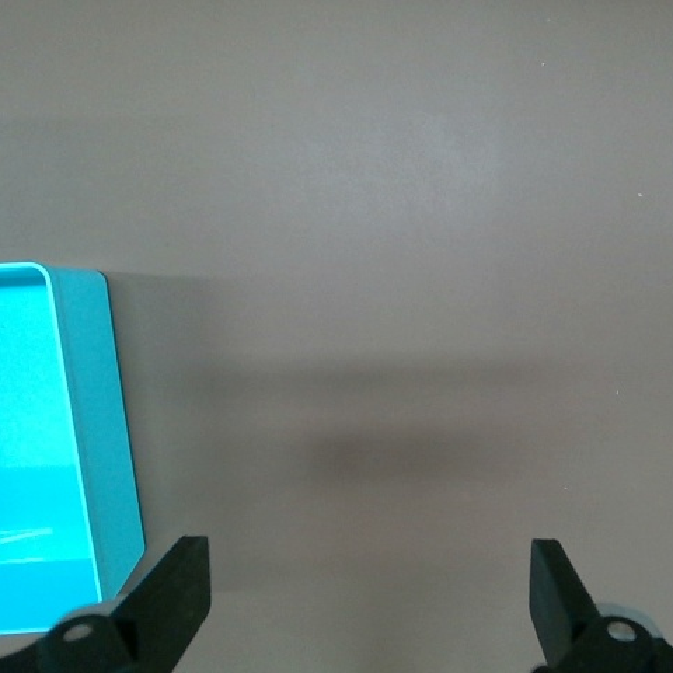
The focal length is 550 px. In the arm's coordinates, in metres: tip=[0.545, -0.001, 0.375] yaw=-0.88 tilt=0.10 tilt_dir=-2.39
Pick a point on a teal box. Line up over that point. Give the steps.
Teal box: pixel (96, 436)
Spot straight below the gripper: (393, 332)
Gap right in the picture ≈ -0.266 m
Gap up in the picture ≈ -0.074 m
Picture right, in the arm's axes = (cos(yaw), sin(yaw)) = (cos(-0.88), sin(-0.88)) = (0.637, -0.771)
Picture up, in the arm's axes = (-sin(yaw), cos(yaw)) = (0.771, 0.637)
Move = gap right × picture right + gap up × picture up = -0.266 × (0.637, -0.771) + (-0.074) × (0.771, 0.637) = (-0.226, 0.158) m
New position = tip + move = (0.545, -0.001) + (-0.226, 0.158) = (0.319, 0.157) m
Length of the move = √((-0.226)² + 0.158²) = 0.276 m
Lined up to begin with (within 0.02 m)? 0.276 ≥ 0.02, so no
